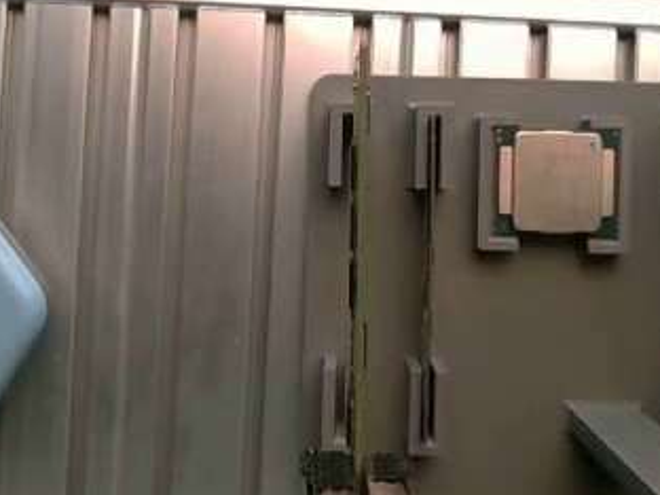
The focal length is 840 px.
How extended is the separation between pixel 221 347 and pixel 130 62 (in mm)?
136

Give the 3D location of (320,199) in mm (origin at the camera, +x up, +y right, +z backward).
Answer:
(22, -4, -372)

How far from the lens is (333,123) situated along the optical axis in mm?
347

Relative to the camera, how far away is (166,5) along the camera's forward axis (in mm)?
371

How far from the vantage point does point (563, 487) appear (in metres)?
0.378

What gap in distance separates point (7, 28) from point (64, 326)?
0.139 metres

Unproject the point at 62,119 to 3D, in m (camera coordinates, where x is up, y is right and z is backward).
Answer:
(0.058, -0.122, -0.374)

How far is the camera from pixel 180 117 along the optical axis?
37.6cm

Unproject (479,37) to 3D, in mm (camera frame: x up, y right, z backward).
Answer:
(95, 68, -371)

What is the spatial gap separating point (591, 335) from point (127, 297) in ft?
0.679

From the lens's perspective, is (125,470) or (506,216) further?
(125,470)

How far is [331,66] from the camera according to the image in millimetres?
371

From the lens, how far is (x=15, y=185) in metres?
0.377

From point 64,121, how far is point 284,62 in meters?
0.104

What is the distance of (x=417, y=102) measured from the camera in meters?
0.366

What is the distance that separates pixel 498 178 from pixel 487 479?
13.2 cm

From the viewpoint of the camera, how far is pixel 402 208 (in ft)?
1.212

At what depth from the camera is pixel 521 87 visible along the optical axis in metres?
0.366

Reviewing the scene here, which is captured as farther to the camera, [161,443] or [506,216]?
[161,443]

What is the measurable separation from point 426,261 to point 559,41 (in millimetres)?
117
